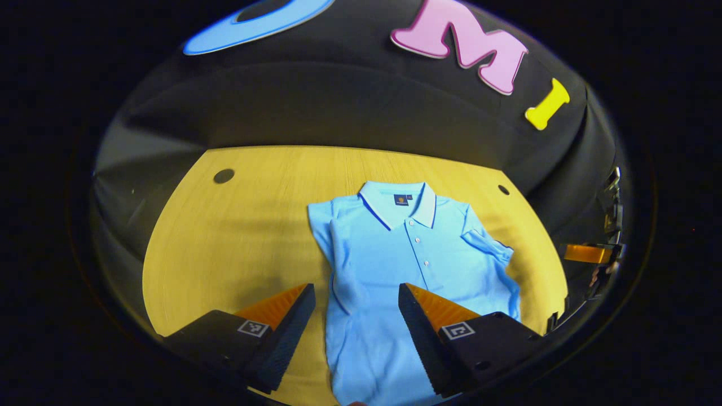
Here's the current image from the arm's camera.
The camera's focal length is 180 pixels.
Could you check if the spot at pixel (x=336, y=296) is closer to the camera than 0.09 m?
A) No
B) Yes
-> A
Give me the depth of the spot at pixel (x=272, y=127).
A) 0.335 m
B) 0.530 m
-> A
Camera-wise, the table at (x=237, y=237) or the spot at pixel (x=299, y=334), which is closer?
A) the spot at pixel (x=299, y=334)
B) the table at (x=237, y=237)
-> A
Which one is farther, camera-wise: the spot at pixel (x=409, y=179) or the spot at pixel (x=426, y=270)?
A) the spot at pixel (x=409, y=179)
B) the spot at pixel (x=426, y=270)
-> A
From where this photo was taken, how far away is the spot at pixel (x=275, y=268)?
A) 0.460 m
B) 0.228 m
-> B
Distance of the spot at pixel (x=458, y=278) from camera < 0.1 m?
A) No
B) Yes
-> A
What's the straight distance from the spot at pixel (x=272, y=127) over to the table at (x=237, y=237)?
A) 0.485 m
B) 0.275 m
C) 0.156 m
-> B
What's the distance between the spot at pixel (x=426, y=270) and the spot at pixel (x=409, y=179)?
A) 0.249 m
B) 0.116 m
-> A
